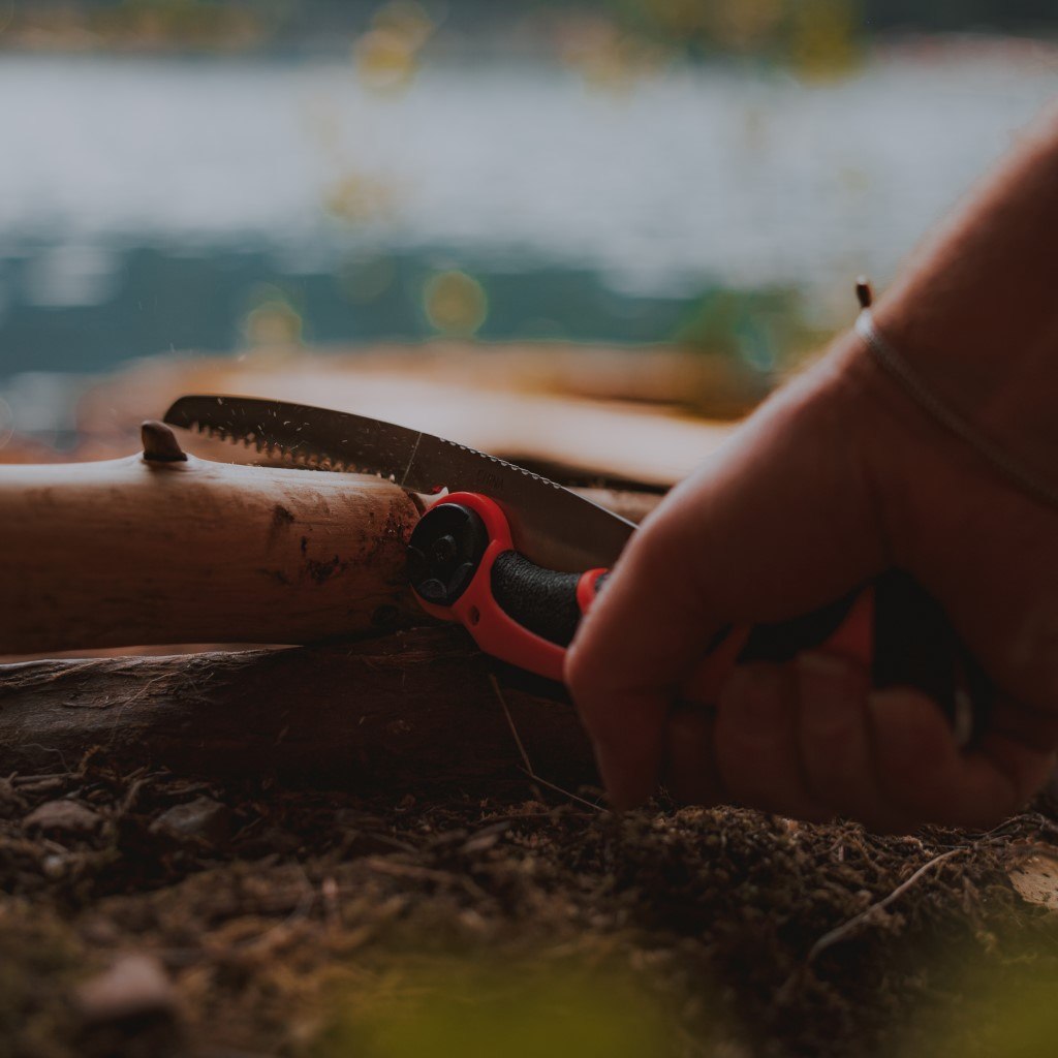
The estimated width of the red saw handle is 4.4 centimeters.
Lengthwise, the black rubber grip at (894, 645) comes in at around 12.7 centimeters.
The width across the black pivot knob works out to 3.2 centimeters.
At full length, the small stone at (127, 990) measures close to 2.0 centimeters.
